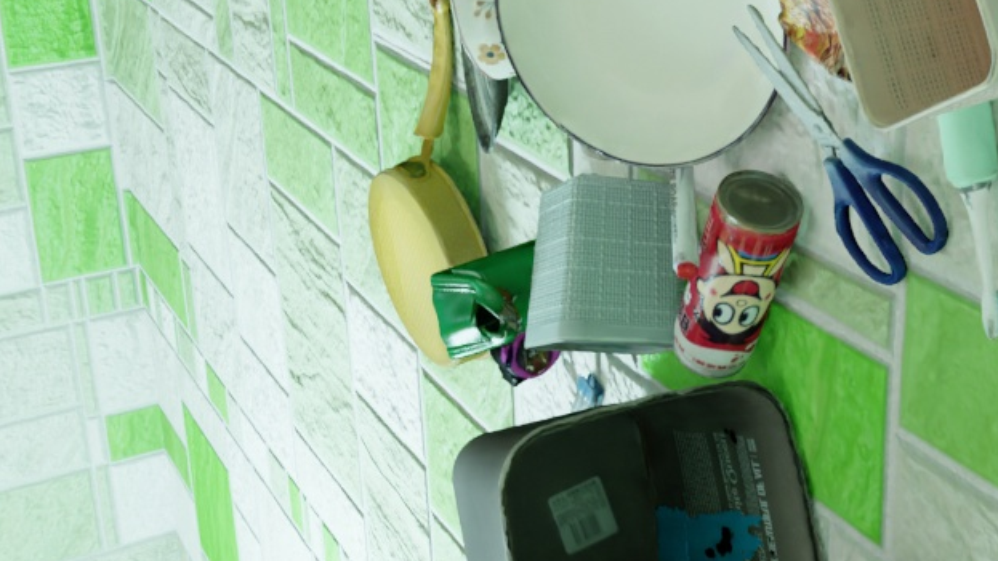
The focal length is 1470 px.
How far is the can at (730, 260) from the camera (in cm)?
89.9
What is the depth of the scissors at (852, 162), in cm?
80.1
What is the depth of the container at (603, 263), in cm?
98.4
